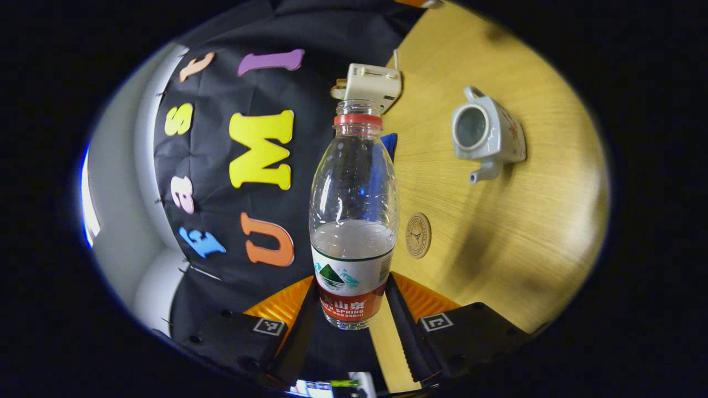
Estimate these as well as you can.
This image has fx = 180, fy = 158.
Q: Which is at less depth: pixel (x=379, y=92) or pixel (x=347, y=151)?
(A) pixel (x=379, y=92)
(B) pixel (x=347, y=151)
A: (B)
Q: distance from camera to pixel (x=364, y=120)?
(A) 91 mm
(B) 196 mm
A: (A)
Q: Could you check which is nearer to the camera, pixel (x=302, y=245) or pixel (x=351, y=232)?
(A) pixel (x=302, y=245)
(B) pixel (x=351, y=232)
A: (B)
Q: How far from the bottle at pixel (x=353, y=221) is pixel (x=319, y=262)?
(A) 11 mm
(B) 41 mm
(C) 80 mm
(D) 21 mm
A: (B)
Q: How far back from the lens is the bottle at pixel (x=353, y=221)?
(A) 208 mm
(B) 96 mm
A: (B)
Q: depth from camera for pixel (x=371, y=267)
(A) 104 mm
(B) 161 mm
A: (A)
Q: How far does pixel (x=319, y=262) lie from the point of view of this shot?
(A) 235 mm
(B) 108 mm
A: (B)
